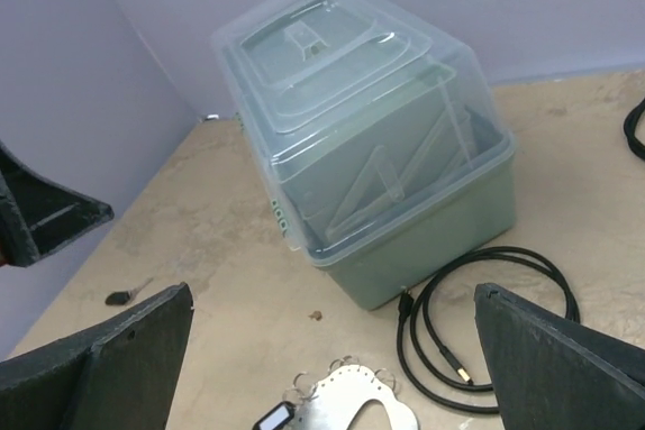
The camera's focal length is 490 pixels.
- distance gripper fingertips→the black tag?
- roughly 358 mm
